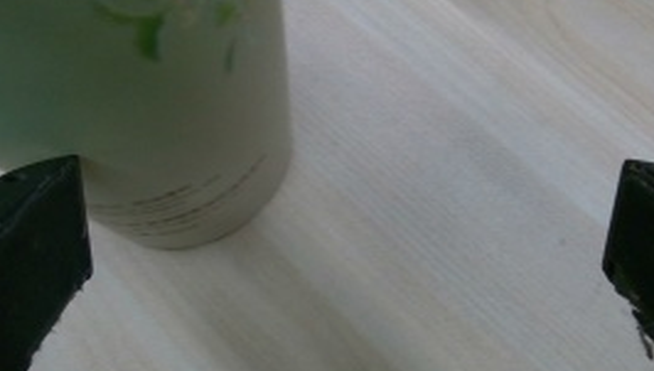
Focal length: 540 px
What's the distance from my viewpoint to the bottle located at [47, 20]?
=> 2.6 in from the camera.
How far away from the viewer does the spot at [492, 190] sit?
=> The depth is 7.3 in.
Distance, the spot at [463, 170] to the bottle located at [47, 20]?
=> I get 5.8 in.
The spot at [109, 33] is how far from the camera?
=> Approximately 2.9 in.
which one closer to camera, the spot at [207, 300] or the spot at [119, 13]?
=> Should be the spot at [119, 13].
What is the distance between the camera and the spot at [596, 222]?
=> Looks like 7.2 in.
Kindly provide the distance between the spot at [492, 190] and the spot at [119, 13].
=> Estimated: 5.7 in.
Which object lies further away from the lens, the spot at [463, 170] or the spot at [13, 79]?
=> The spot at [463, 170] is further.
